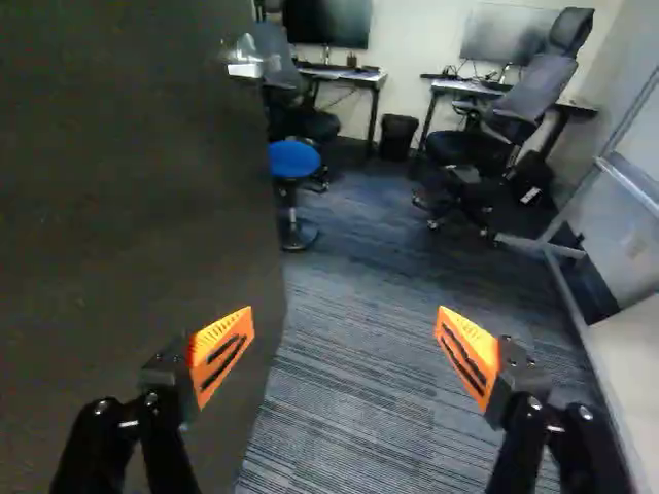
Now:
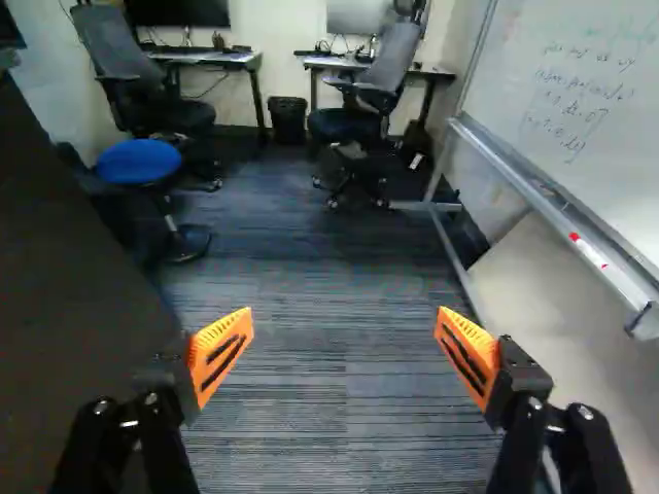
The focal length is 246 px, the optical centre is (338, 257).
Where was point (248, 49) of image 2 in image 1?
[376, 70]
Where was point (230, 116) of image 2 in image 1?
[344, 128]
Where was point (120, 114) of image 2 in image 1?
[271, 117]
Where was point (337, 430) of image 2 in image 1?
[420, 453]
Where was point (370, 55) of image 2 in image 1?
[499, 81]
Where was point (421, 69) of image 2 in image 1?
[558, 101]
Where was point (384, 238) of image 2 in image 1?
[486, 269]
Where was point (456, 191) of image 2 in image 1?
[579, 236]
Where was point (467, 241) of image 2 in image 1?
[586, 293]
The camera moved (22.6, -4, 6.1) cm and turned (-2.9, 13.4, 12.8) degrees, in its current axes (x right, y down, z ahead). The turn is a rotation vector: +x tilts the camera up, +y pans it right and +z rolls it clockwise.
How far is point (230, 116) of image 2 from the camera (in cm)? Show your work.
Match in image 1: (344, 128)
Lens distortion: small
Without the rotation = (344, 128) rotated by (2.9, -13.4, -12.8) degrees = (253, 115)
Parallax in x = 253 - 230 = 23 px
Pixels from centre = 253 - 338 = -85 px
Depth = (focal length * move right - pixels from centre * move ahead) / parallax = (246 * 22.6 - (-85) * 6.1) / 23 = (5559.6 - (-518.5)) / 23 = 6078.1 / 23 = 264.3 cm
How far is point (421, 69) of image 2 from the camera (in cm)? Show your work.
Match in image 1: (558, 101)
Lens distortion: too large to triangulate
Depth by eye ~ 201.3 cm
